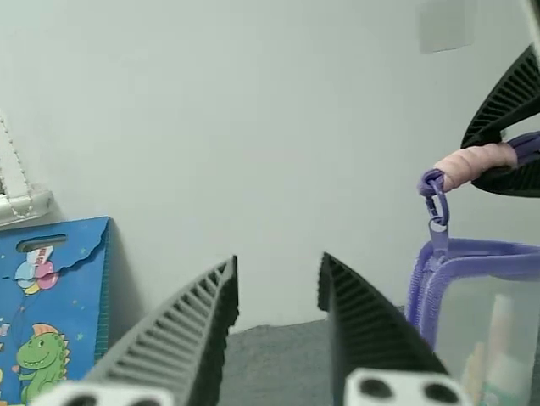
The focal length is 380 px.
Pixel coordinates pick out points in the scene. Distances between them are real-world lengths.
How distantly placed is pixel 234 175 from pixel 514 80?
384mm

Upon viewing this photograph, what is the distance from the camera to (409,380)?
0.08m

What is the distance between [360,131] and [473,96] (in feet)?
0.47

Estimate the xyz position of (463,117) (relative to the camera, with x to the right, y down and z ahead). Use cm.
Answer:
(24.4, -10.8, 48.7)

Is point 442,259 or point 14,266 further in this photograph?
point 14,266

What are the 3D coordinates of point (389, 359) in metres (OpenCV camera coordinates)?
(0.027, 0.035, 0.085)

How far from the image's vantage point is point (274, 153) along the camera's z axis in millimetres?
508

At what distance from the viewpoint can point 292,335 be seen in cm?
54.0

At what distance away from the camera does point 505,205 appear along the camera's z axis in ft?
1.68

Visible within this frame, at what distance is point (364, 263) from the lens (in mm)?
540

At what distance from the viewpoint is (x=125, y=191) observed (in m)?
0.53

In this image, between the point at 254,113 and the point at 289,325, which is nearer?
the point at 254,113

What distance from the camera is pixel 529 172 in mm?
164

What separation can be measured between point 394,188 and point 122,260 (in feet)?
1.30

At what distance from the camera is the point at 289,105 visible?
1.617 feet

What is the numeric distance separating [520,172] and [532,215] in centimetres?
42.3

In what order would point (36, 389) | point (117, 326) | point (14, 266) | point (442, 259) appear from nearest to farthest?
point (442, 259) → point (36, 389) → point (14, 266) → point (117, 326)

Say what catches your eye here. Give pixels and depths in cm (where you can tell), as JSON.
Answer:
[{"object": "blue folder", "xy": [52, 312], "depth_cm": 48.9}, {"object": "pouch", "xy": [482, 304]}]
